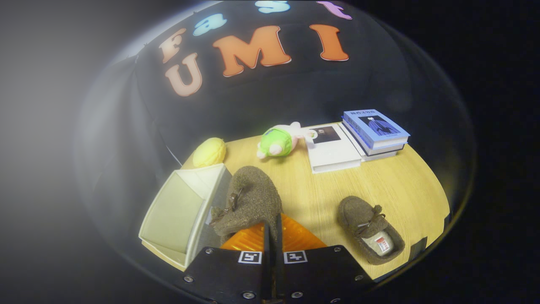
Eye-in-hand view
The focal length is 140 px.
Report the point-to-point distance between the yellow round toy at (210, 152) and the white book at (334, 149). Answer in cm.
48.8 centimeters.
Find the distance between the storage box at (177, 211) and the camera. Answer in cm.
29.9 centimeters.
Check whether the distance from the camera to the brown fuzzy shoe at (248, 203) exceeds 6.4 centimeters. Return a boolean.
True
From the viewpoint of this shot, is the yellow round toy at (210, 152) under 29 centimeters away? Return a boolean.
False
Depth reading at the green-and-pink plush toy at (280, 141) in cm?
44.0 centimeters.
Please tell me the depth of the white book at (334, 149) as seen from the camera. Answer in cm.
42.8 centimeters.
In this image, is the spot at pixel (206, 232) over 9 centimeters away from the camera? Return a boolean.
True
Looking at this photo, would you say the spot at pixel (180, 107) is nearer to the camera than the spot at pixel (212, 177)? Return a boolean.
False
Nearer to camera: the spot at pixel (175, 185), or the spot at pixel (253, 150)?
The spot at pixel (175, 185).
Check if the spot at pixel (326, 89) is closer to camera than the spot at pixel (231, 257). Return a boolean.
False
